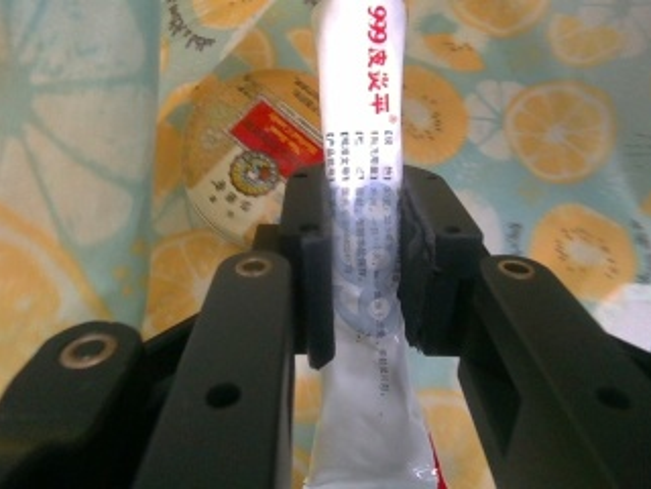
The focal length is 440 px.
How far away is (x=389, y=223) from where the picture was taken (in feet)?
0.317

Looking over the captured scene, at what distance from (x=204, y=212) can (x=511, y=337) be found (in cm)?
12.4

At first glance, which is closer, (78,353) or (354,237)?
(78,353)

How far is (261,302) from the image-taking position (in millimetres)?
69

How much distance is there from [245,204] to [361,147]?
0.074m

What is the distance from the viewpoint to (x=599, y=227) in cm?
19.1

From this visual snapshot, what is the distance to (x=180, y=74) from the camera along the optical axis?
0.189m

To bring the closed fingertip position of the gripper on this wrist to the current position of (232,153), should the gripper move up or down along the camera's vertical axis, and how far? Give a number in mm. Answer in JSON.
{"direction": "up", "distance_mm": 29}

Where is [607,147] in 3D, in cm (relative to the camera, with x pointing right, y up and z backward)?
(12.8, 4.4, -19.7)

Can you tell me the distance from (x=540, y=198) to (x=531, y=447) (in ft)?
0.511

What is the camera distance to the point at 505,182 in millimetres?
193

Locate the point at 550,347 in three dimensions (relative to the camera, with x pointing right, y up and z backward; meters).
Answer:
(0.031, -0.014, -0.061)

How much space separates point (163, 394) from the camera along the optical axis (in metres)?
0.068

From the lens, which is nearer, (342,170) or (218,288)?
(218,288)

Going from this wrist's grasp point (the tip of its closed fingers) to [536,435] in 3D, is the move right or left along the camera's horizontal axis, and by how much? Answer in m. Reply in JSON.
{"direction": "right", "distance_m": 0.022}

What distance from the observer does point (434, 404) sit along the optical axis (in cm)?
16.7

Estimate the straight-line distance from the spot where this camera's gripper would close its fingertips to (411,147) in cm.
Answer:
9.9

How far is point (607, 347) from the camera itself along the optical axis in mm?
61

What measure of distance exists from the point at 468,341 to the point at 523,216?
0.401 ft

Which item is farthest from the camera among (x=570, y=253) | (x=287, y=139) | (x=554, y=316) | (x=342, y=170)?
(x=570, y=253)

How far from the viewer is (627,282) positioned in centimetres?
18.5

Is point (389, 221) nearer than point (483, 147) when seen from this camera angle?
Yes

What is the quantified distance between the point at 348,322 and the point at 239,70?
142 millimetres

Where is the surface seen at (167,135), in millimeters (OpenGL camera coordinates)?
(-64, 44, -179)

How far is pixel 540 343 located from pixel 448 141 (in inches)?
5.85

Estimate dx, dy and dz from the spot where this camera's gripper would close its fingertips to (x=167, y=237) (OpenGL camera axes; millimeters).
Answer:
(-66, -2, -61)

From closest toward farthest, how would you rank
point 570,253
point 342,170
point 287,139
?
1. point 342,170
2. point 287,139
3. point 570,253
